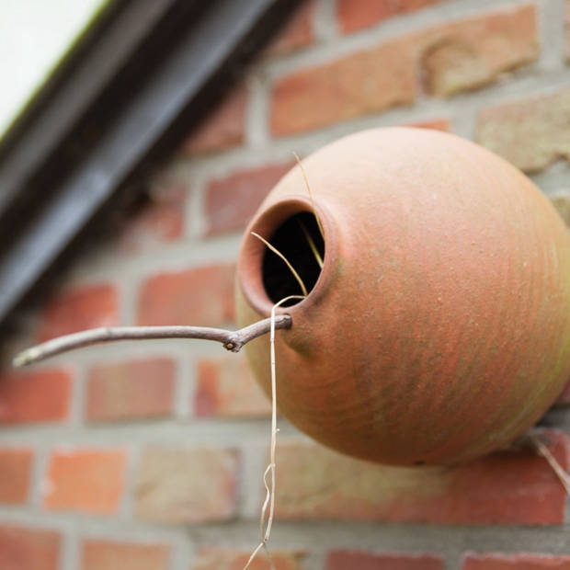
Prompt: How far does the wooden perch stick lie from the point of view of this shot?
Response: About 55.1 centimeters.

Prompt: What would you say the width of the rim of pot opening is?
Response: About 6.7 centimeters.

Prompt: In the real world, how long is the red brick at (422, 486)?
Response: About 19.2 centimeters.

